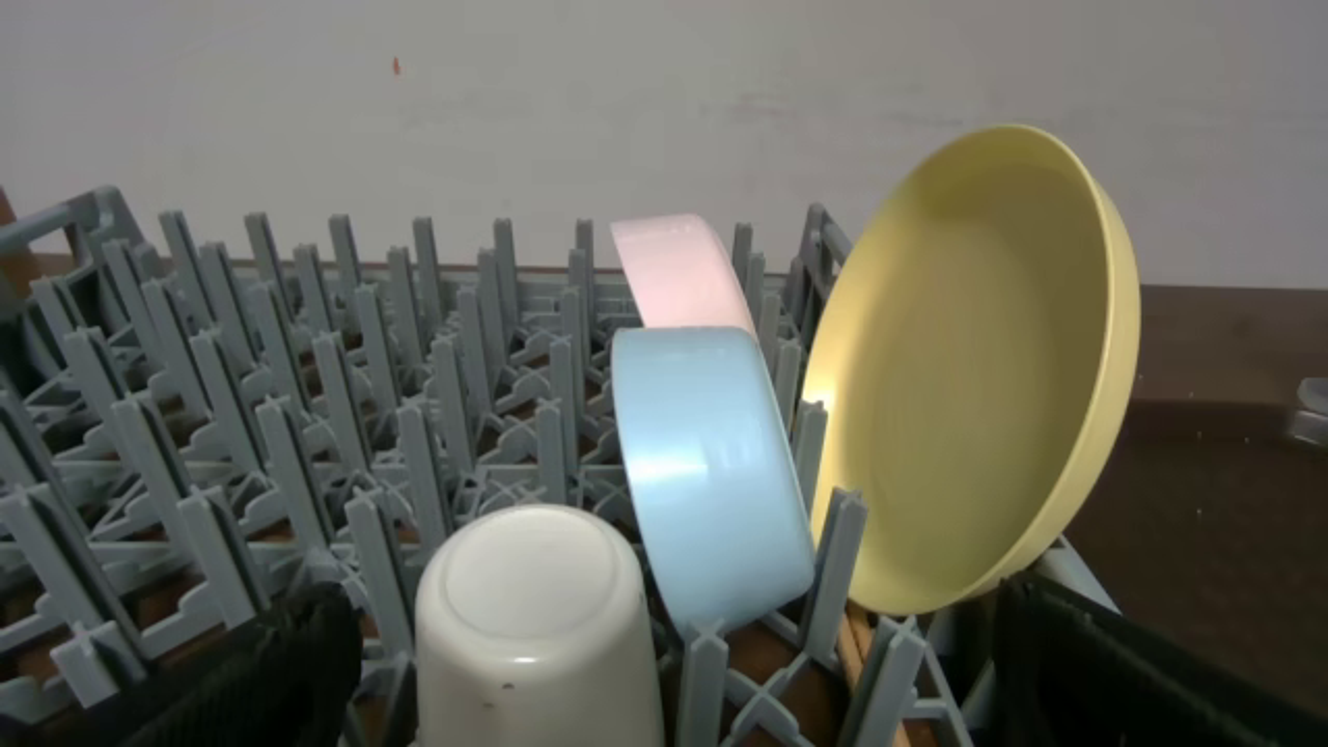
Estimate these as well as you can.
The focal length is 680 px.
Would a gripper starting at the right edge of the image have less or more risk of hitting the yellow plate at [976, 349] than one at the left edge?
More.
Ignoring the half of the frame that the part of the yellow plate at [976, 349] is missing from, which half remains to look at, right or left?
Right.
